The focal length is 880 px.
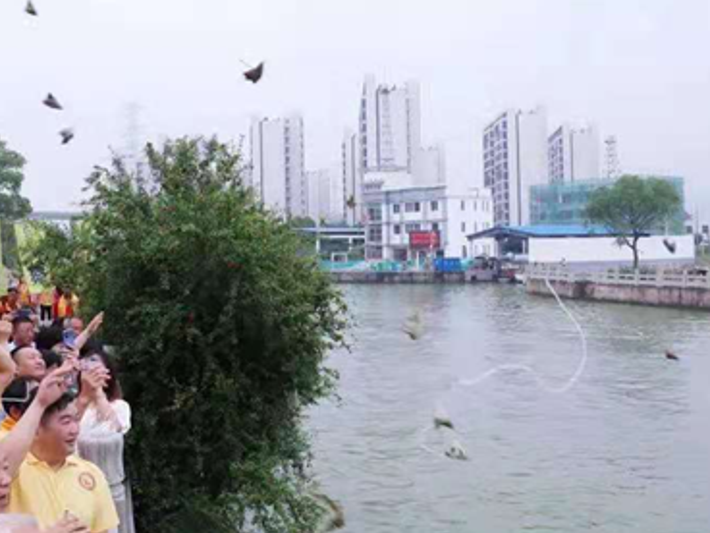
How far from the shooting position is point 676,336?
29.0m

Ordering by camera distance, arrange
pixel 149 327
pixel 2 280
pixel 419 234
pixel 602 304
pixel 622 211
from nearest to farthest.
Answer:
pixel 149 327 < pixel 2 280 < pixel 602 304 < pixel 622 211 < pixel 419 234

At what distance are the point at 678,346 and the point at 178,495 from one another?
911 inches

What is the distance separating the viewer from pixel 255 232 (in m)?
6.36

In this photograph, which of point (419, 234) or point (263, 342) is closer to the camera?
point (263, 342)

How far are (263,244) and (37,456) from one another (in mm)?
3250

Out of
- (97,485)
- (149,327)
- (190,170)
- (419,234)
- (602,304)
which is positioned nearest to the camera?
(97,485)

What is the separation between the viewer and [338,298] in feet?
23.3

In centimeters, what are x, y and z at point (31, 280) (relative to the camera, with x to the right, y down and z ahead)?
(-477, 22, 1263)

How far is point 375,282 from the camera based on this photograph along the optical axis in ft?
216

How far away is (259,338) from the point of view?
20.9 ft

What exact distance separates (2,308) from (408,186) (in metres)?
68.3

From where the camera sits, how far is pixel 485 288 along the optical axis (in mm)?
56489

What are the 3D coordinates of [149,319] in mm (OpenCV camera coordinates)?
(-1474, 381, 6205)

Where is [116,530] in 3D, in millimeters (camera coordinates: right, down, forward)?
(-968, 1069, 3522)

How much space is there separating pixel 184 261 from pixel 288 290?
2.59ft

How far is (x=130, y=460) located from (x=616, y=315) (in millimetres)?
33522

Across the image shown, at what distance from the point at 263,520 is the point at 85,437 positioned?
2.46 metres

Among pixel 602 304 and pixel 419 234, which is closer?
pixel 602 304

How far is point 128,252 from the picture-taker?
649 centimetres

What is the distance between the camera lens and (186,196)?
22.5 feet

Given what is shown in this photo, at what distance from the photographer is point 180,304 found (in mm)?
6230

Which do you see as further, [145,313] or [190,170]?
[190,170]
